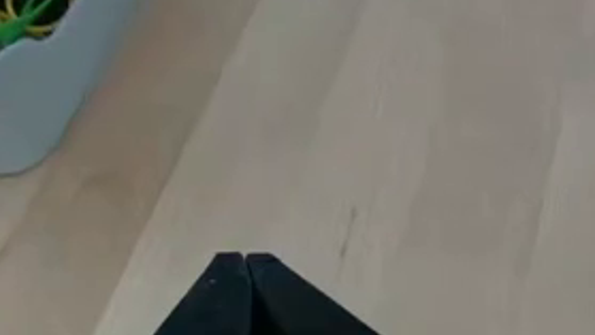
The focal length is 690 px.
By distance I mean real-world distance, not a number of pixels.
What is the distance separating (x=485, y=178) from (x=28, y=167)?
0.606 ft

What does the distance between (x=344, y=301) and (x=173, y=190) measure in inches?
3.10

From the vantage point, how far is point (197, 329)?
0.252 feet

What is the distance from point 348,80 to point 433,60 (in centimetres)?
4.0

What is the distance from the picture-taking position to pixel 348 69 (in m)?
0.32

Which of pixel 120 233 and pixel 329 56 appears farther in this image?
pixel 329 56

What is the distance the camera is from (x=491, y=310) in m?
0.27

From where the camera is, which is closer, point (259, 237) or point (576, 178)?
point (259, 237)

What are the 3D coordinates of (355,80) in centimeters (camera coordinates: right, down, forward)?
(2.4, -3.8, 31.3)

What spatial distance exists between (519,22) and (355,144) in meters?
0.10

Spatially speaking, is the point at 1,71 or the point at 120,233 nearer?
the point at 1,71

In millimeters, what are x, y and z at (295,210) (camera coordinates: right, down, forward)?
(-2, 17, 278)

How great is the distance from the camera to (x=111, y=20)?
29.2cm

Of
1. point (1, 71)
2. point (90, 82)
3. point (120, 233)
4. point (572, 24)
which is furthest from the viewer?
point (572, 24)

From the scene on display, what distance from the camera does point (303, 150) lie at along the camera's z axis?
29.3 centimetres

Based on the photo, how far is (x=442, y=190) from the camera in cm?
29.0

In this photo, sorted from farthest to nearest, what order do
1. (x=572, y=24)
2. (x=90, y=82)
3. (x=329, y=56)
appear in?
(x=572, y=24), (x=329, y=56), (x=90, y=82)

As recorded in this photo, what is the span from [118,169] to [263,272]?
0.19 m

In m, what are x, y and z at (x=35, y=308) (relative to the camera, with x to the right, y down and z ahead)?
(-0.098, 0.053, 0.246)

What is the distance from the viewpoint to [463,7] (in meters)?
0.34

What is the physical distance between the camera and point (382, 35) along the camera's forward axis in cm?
32.7

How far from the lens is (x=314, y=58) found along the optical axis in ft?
1.04

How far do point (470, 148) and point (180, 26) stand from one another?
5.41 inches
